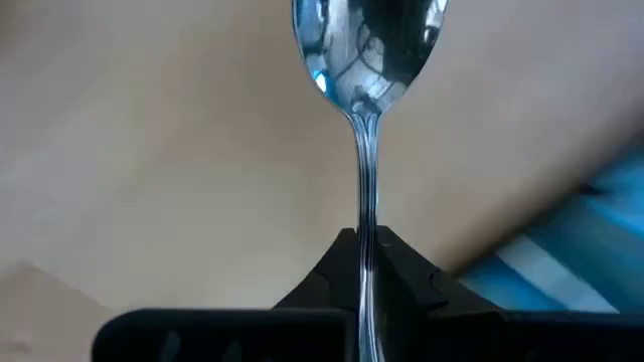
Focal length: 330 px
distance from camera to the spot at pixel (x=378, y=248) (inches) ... 3
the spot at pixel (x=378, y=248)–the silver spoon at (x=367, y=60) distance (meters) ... 0.05
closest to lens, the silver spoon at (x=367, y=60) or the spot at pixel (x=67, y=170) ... silver spoon at (x=367, y=60)
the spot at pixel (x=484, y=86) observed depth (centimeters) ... 15
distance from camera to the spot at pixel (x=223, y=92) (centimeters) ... 12
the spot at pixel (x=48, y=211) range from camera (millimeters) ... 128
